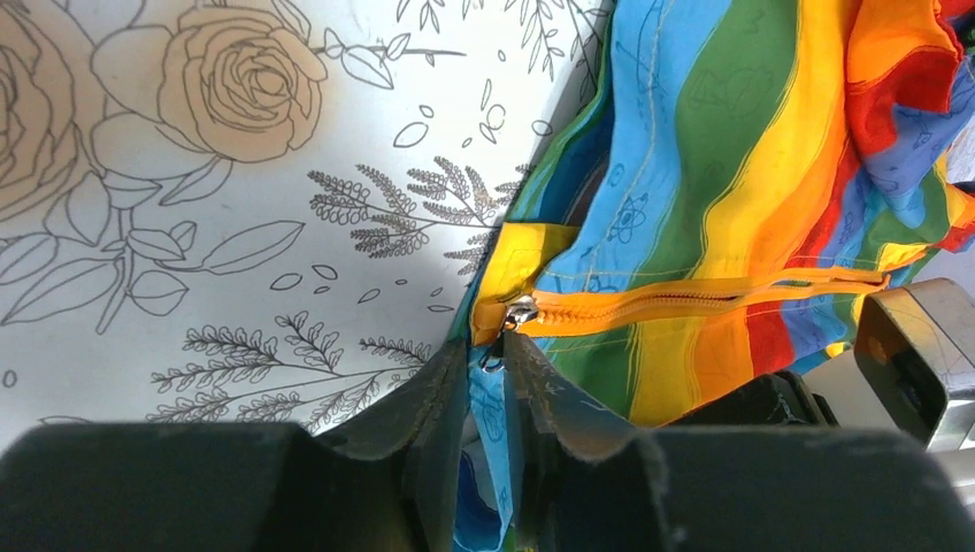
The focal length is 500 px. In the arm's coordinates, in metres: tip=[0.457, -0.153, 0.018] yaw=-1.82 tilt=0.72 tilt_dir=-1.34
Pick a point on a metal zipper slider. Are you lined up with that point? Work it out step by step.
Metal zipper slider: at (522, 309)
Where the gripper would land if lowered vertically: (477, 339)
Error right in the picture ~ 0.016 m
Error up in the picture ~ 0.006 m
Picture right, in the arm's axes = (cos(yaw), sin(yaw)) = (cos(-1.82), sin(-1.82)) = (-0.247, -0.969)
Picture up, in the arm's axes = (-sin(yaw), cos(yaw)) = (0.969, -0.247)
Move = error right * picture right + error up * picture up = 0.016 * (-0.247, -0.969) + 0.006 * (0.969, -0.247) = (0.002, -0.017) m
New position = tip + move = (0.457, -0.153) + (0.002, -0.017) = (0.459, -0.170) m
Distance to move = sqrt(0.002**2 + (-0.017)**2) = 0.017 m
Lined up (within 0.02 m)? 0.017 < 0.02, so yes
